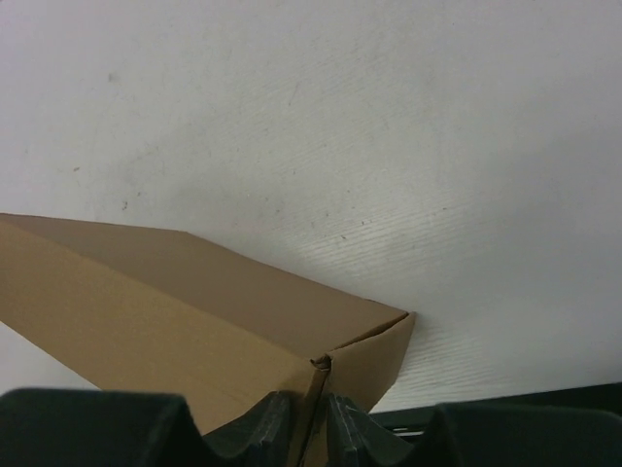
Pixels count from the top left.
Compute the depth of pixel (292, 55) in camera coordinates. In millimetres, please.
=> 342 millimetres
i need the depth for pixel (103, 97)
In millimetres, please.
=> 433 millimetres
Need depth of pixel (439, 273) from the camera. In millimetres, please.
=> 290 millimetres
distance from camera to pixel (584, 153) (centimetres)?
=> 25.6 centimetres
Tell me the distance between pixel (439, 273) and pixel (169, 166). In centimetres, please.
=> 28.2 centimetres
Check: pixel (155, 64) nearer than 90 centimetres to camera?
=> yes
